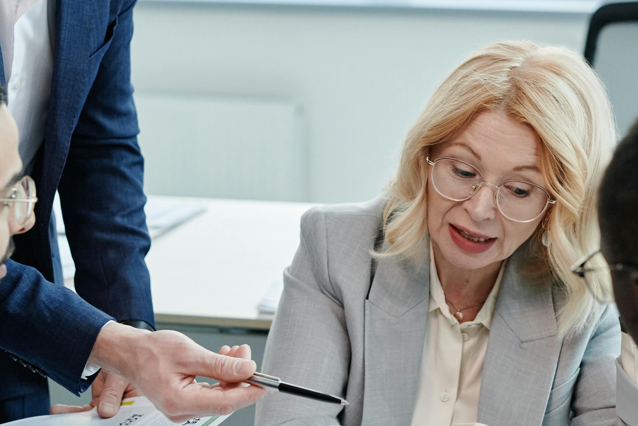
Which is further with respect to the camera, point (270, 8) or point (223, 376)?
point (270, 8)

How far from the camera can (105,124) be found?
1.93 metres

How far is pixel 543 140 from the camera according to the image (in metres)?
1.77

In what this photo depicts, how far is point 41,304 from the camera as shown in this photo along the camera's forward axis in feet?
5.29

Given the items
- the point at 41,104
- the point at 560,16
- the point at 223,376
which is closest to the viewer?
the point at 223,376

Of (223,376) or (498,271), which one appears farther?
(498,271)

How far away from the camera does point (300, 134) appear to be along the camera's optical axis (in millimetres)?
4334

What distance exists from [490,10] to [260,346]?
201cm

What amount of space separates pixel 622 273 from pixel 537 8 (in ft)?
10.8

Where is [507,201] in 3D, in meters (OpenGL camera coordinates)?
(0.27, 0.02, -1.78)

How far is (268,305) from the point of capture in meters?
2.39

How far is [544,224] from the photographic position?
1841 mm

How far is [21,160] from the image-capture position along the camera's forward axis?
135cm

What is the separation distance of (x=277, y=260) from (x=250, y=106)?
5.48ft

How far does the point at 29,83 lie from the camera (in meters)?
1.77

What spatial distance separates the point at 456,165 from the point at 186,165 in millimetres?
2713

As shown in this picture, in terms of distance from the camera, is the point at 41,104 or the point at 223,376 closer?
the point at 223,376

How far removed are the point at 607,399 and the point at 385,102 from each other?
2.62 metres

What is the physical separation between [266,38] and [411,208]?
2.58 metres

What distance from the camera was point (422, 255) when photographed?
1874 mm

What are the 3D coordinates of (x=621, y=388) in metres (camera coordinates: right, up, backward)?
(0.40, -0.23, -1.68)

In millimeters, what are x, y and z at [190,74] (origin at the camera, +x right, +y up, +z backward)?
(-452, 487, -4438)

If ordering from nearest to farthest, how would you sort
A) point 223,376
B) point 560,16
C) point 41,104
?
point 223,376, point 41,104, point 560,16
